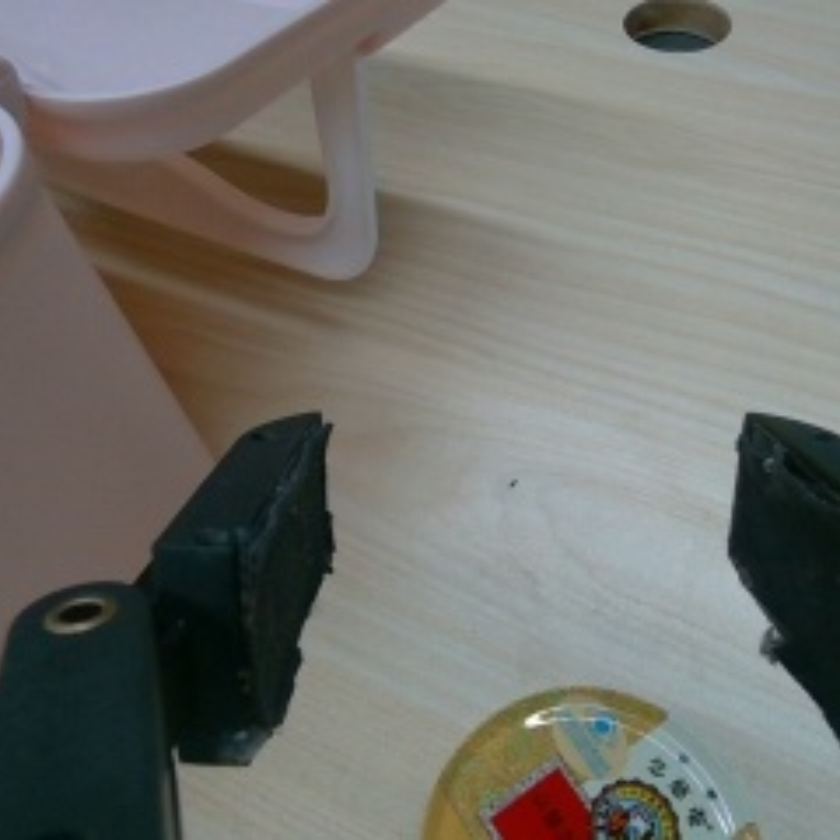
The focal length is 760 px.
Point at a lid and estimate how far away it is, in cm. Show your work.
Pixel: (582, 768)
Opposite edges: (449, 763), (715, 763)
Apparent size = 715 - 449 = 266 px
Actual size ≈ 5.6 cm
Distance from the camera = focal length · actual size / apparent size = 760 · 5.6 / 266 = 16.0 cm
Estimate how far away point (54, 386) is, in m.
0.144
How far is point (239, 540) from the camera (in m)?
0.070
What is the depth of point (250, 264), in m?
0.289
